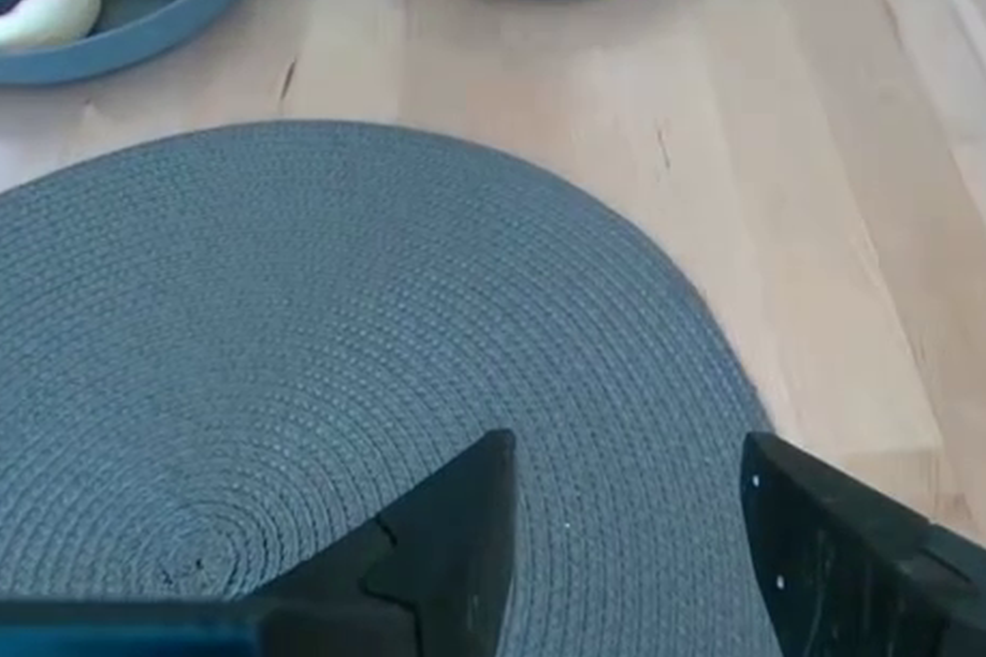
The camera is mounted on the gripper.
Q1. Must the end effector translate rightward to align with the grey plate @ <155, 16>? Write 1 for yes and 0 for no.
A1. 0

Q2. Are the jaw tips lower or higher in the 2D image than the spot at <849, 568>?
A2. Higher.

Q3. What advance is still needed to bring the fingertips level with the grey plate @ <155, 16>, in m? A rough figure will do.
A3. Approximately 0.24 metres.

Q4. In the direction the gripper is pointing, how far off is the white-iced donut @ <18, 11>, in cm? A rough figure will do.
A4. Approximately 23 centimetres.

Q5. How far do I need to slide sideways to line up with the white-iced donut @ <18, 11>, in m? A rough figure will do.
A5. 0.25 metres to the left.

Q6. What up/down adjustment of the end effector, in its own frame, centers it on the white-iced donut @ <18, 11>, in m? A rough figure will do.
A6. 0.09 metres up.

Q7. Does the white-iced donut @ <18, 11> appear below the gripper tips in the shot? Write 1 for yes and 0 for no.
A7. 0.

